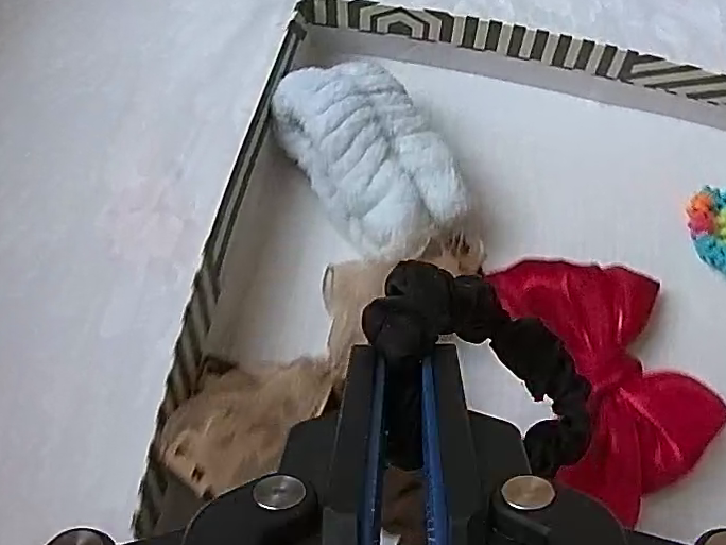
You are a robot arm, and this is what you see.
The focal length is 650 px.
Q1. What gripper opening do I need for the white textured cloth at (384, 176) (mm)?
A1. About 50 millimetres.

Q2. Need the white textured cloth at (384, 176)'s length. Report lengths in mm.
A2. Probably 79 millimetres.

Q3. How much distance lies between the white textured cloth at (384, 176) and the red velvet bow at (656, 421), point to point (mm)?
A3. Just about 130 millimetres.

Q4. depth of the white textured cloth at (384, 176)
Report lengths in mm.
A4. Its depth is about 234 millimetres.

